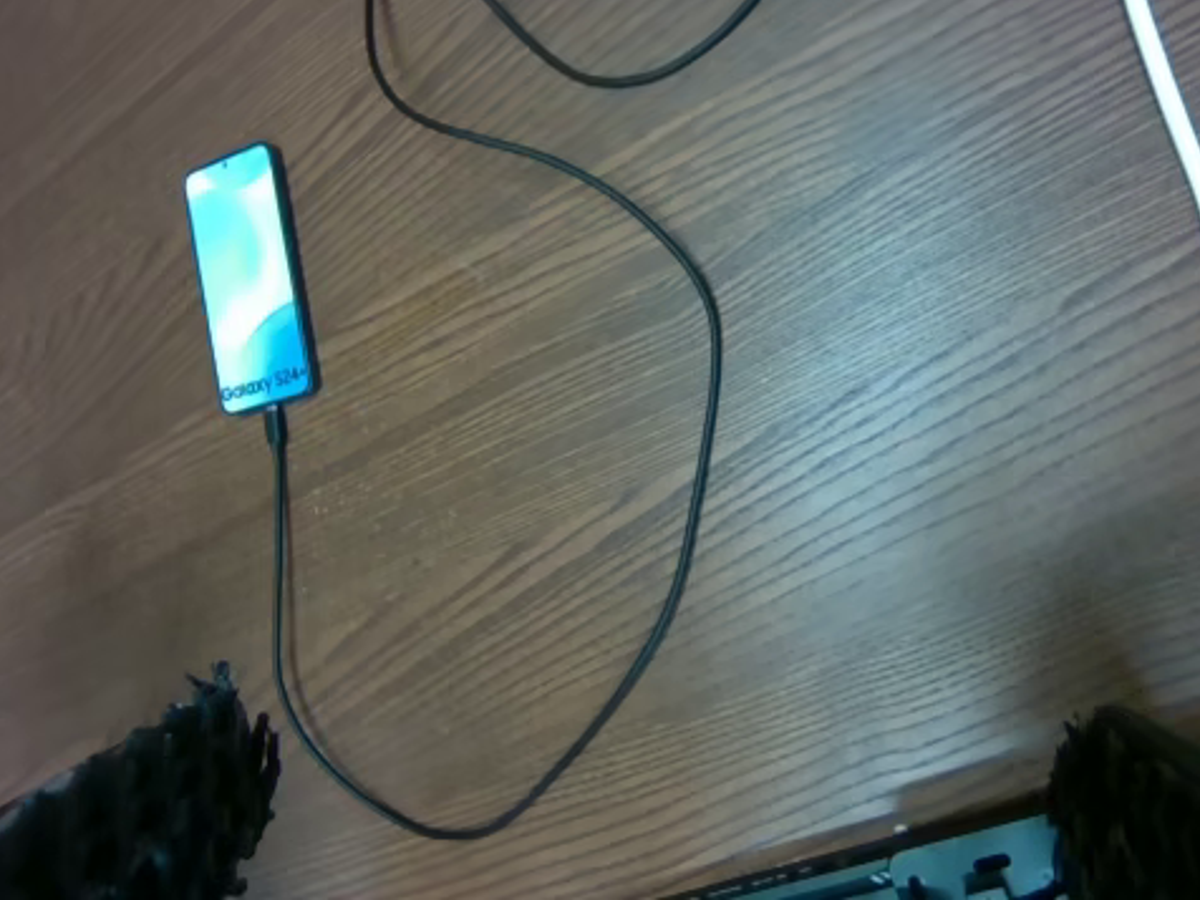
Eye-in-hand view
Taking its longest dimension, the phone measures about 0.16 m.
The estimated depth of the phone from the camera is 0.50 m.
